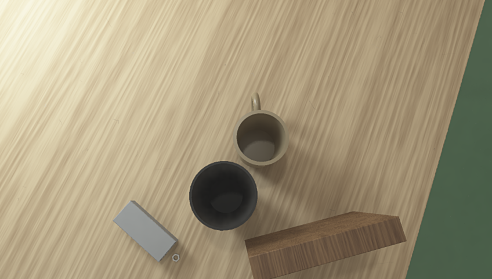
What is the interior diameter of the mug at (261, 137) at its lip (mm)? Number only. 65
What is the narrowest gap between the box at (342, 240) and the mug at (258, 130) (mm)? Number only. 93
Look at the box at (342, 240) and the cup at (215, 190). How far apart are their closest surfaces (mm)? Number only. 30
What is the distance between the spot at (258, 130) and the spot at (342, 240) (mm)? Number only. 214
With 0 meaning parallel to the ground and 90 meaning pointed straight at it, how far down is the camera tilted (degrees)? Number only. 79
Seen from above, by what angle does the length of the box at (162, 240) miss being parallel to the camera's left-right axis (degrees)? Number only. 40
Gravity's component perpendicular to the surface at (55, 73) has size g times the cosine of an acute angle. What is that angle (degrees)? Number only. 0
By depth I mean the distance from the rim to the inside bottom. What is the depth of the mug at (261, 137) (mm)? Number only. 80
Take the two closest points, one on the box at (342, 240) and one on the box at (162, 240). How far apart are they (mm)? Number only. 97
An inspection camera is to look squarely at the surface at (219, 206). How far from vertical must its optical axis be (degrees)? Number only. 0
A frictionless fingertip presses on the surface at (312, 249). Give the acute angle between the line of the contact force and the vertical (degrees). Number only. 0
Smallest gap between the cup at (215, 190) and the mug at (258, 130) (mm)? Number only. 14
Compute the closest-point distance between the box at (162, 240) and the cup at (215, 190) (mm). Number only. 63
